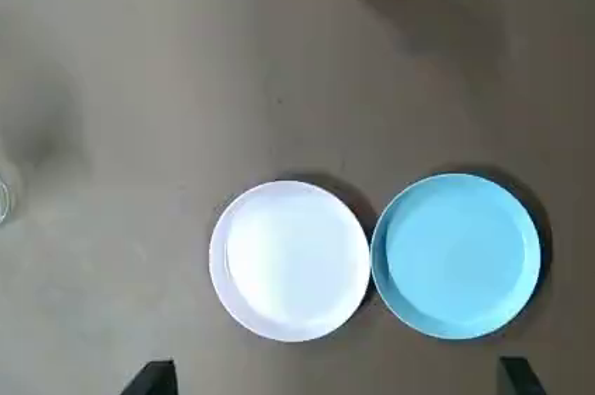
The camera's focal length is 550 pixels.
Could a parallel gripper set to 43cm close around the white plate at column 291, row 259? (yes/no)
yes
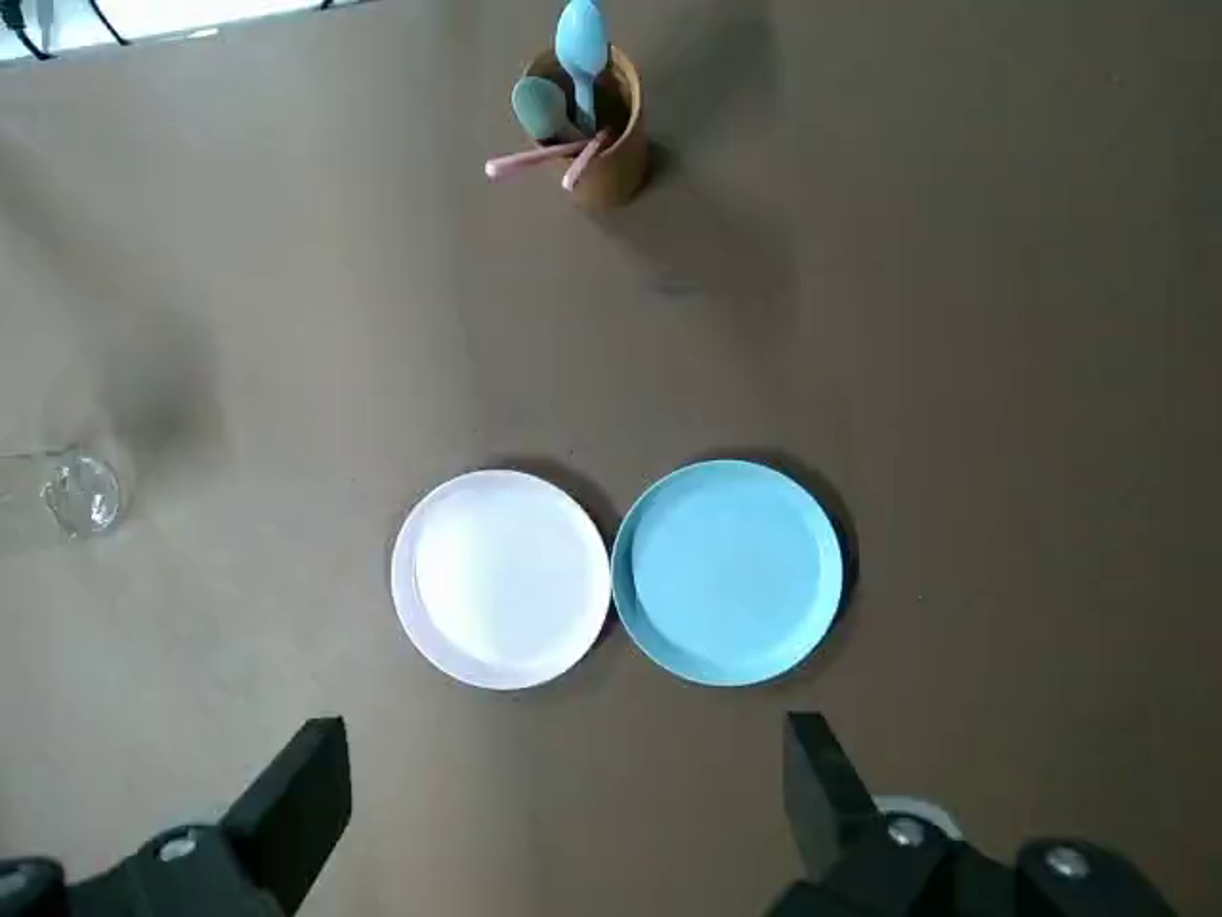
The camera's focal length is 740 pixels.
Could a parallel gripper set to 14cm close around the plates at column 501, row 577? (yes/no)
no
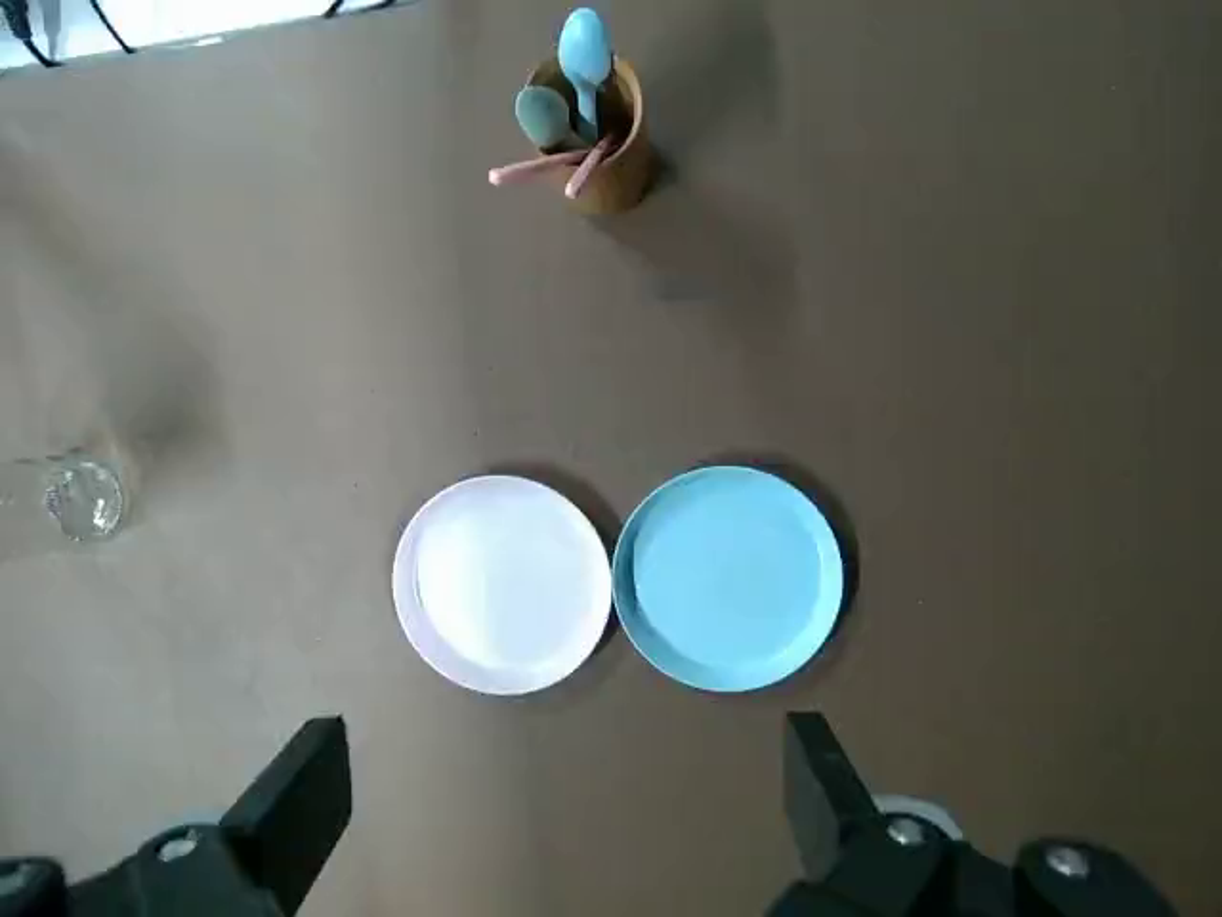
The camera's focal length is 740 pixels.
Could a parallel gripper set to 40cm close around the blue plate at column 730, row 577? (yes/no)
yes
